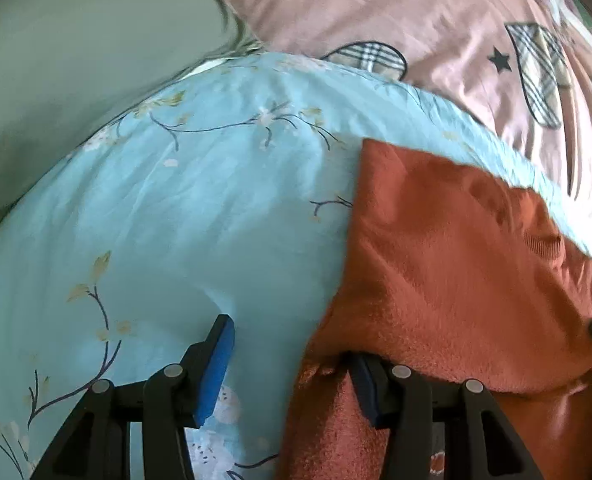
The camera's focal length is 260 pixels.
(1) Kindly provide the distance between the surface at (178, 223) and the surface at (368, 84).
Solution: Looks like 34 centimeters.
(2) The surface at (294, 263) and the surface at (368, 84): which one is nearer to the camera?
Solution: That's the surface at (294, 263).
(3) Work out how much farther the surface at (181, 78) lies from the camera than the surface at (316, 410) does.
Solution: Close to 18 centimeters.
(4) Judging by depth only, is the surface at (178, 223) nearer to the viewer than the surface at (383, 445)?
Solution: Nope.
